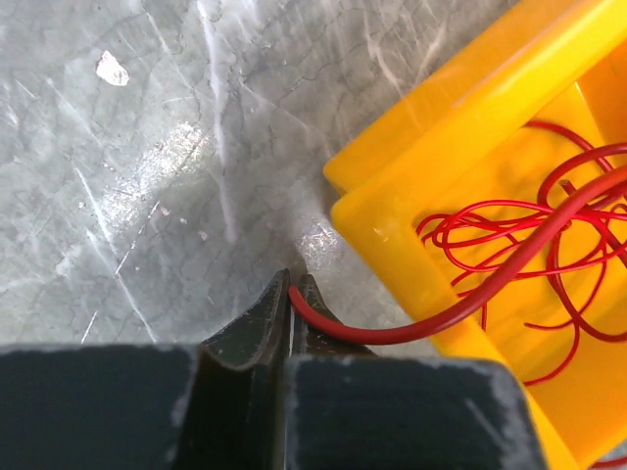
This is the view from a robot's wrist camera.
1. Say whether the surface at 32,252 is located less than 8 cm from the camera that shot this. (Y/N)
N
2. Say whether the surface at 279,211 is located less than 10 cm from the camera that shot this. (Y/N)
N
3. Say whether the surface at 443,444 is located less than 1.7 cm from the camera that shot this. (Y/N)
N
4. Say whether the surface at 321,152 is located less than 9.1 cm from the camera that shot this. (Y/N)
N
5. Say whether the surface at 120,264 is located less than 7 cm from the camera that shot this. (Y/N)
N
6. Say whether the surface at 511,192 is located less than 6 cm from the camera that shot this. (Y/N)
N
